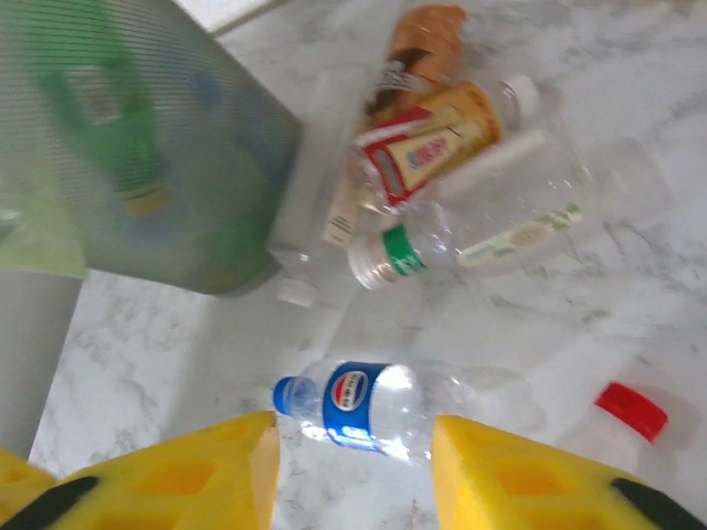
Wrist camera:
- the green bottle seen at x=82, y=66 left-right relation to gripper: left
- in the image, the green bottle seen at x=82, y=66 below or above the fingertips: above
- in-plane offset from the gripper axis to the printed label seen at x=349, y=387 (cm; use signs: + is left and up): 0.4, -11.0
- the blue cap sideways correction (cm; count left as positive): 5.8
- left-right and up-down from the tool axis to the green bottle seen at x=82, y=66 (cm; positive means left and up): 15.4, 7.4
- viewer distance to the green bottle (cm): 24.1
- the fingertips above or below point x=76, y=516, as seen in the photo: above
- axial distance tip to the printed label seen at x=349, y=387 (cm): 14.8
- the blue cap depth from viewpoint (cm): 32.3
